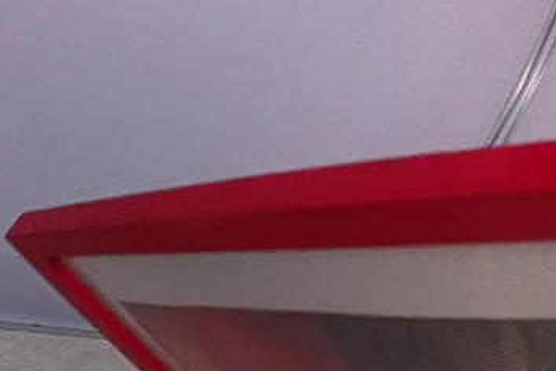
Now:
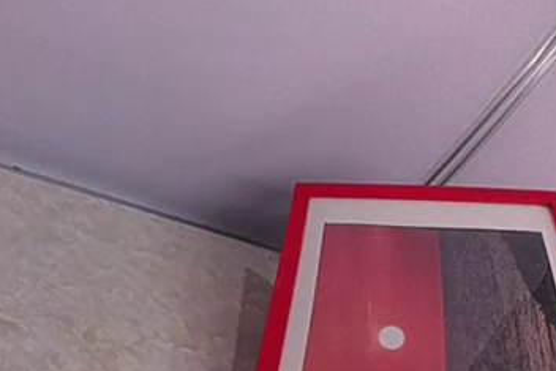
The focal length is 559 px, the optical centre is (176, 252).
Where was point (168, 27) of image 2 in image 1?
[146, 182]
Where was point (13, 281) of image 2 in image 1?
out of view
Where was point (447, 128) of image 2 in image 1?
hidden
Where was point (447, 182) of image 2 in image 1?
hidden
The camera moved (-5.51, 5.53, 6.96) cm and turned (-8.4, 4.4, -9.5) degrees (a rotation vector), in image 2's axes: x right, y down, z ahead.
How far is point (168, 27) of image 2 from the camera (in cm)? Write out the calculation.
Same point in image 1: (146, 182)
Lens distortion: too large to triangulate
Depth ≈ 56.9 cm
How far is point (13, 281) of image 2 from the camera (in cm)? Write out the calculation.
Same point in image 1: out of view, so can't triangulate
Depth ≈ 47.7 cm
